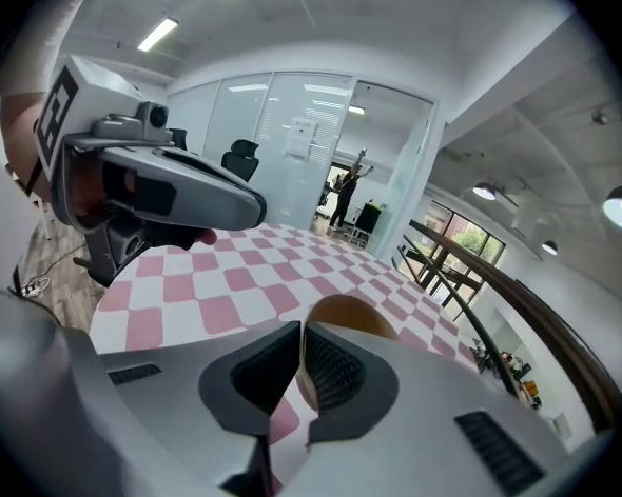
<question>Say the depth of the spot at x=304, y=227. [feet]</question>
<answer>6.7 ft.</answer>
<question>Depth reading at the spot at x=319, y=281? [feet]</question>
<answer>1.5 ft.</answer>
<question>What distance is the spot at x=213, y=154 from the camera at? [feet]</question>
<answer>7.0 ft.</answer>
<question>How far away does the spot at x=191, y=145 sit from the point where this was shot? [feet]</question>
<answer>7.3 ft.</answer>
